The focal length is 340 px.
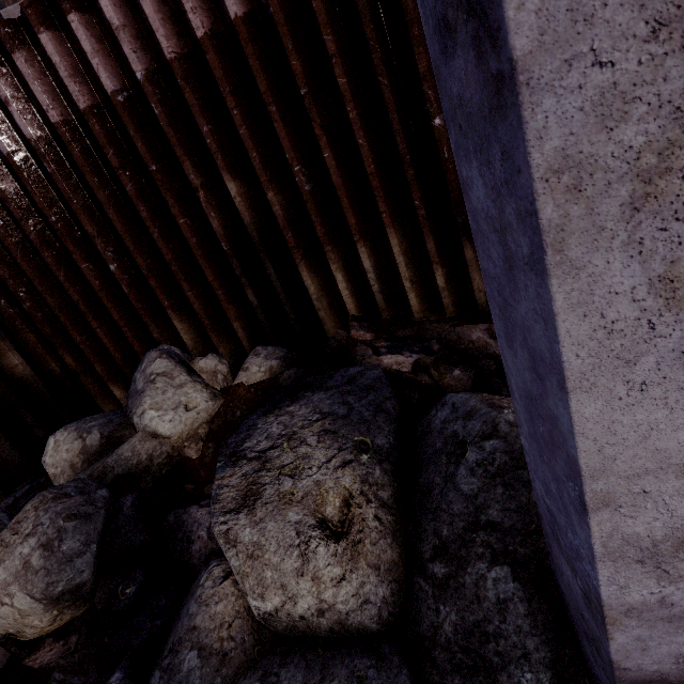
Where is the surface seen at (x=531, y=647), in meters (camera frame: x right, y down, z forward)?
(1.18, 1.89, 2.12)

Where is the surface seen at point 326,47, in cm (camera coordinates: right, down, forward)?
(-20, -374, 435)

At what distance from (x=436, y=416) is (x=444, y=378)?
3.86 ft

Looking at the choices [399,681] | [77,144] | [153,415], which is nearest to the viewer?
[399,681]

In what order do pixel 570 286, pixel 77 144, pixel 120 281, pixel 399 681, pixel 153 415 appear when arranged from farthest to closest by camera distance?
1. pixel 120 281
2. pixel 77 144
3. pixel 153 415
4. pixel 399 681
5. pixel 570 286

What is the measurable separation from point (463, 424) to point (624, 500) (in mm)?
1825

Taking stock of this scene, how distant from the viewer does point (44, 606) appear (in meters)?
2.71

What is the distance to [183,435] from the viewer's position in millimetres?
4285

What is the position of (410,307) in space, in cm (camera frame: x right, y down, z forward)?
(113, -57, 563)

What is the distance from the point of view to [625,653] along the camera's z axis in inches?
50.7

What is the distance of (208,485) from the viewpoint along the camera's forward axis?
13.2 feet

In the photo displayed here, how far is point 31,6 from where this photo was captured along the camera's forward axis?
443 cm

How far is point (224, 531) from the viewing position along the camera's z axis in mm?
2422

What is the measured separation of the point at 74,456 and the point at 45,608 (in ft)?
6.02

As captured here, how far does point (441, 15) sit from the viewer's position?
88 cm

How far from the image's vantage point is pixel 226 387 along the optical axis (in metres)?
4.72

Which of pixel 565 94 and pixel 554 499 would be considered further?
pixel 554 499

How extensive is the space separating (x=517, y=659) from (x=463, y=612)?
37cm

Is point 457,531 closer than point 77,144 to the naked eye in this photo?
Yes

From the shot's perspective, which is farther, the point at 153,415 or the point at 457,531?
the point at 153,415

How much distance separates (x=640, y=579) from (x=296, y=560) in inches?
72.4

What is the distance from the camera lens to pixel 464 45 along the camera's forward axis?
803 mm

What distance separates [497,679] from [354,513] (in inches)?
49.7
